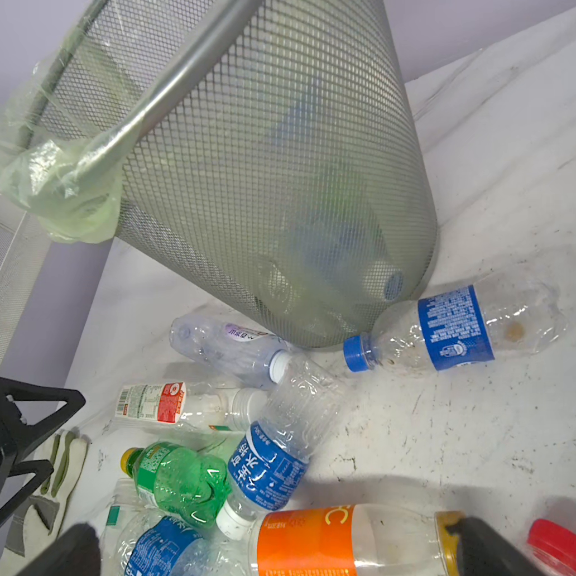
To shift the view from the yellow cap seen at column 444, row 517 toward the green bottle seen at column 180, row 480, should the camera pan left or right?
left

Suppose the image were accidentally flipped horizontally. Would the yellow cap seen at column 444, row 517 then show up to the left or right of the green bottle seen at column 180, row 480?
left

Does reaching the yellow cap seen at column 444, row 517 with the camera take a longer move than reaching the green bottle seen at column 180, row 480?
no

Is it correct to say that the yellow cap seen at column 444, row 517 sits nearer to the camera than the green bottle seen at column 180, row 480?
yes

